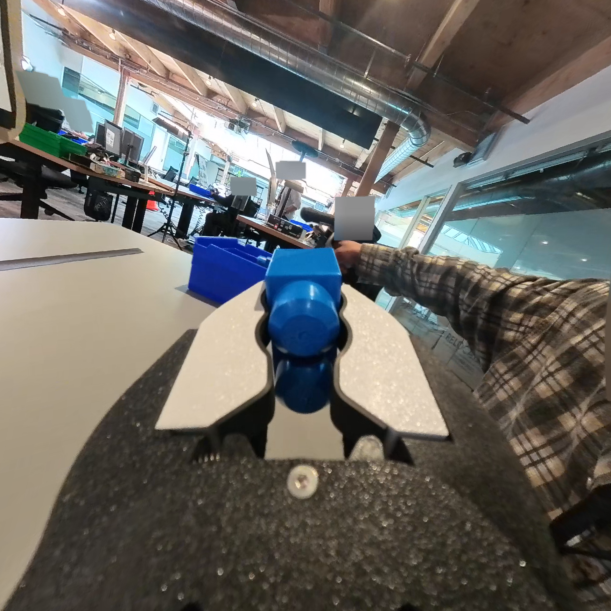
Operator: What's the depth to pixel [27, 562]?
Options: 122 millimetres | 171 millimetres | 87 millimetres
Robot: 122 millimetres
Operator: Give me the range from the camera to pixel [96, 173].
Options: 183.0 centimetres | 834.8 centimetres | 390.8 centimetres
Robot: 183.0 centimetres
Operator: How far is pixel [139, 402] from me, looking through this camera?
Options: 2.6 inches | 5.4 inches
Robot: 2.6 inches
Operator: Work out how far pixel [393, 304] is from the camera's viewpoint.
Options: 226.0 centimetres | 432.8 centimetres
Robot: 432.8 centimetres
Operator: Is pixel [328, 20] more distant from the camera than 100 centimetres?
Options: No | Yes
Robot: Yes
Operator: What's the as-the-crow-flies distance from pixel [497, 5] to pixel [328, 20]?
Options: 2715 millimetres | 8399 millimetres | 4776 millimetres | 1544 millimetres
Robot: 1544 millimetres
